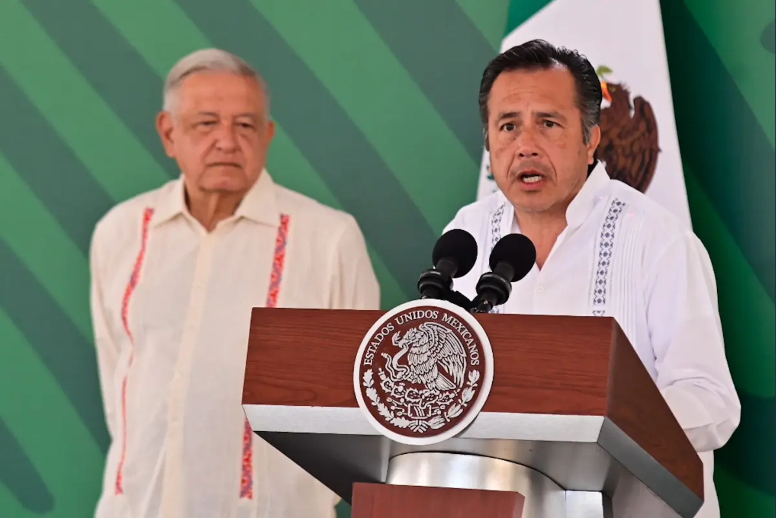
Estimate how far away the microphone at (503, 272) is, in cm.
638.9
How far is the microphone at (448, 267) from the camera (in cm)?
642.2
